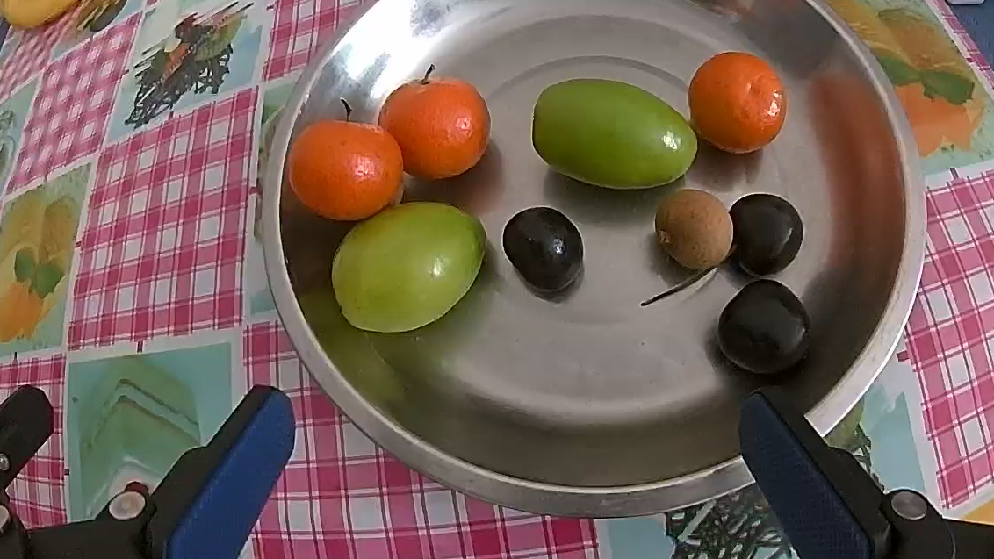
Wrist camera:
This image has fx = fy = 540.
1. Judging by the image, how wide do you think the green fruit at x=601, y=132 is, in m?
Probably around 0.036 m.
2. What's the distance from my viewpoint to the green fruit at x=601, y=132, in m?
The depth is 0.171 m.
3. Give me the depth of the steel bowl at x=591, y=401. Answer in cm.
The depth is 16.7 cm.
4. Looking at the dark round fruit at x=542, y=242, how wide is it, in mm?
I'd say 23 mm.
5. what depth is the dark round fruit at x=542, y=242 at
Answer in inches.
Depth: 6.6 in.
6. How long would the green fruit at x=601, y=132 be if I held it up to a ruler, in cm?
close to 5.7 cm
